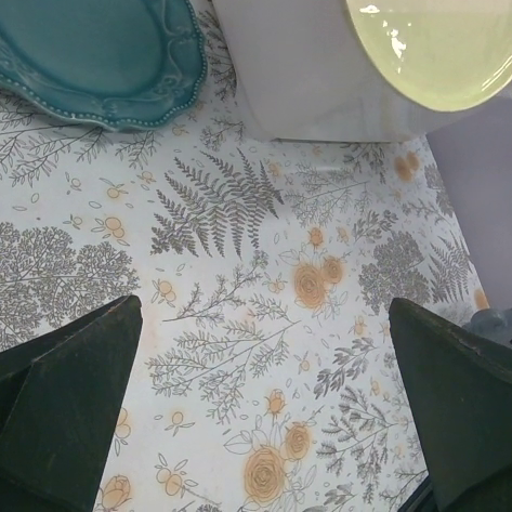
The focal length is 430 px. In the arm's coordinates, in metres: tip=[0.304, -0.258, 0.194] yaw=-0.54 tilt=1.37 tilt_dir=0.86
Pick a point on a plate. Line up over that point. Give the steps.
Plate: pixel (112, 60)
Going straight down, the gripper lands at: (92, 368)
Error right in the image ≈ -0.034 m, after correcting for the viewing angle (in raw pixels, the point is right of the landing spot)
Error up in the image ≈ 0.232 m
Image right, in the arm's axes = (cos(yaw), sin(yaw)) = (cos(-0.54), sin(-0.54)) = (0.858, -0.514)
Image up, in the arm's axes = (-sin(yaw), cos(yaw)) = (0.514, 0.858)
Move = error right × image right + error up × image up = -0.034 × (0.858, -0.514) + 0.232 × (0.514, 0.858) = (0.090, 0.217) m
Target = tip + move = (0.304, -0.258) + (0.090, 0.217) = (0.394, -0.041) m
Length of the move = √(0.090² + 0.217²) = 0.235 m
Lined up before the move (within 0.02 m)? 0.235 ≥ 0.02, so no
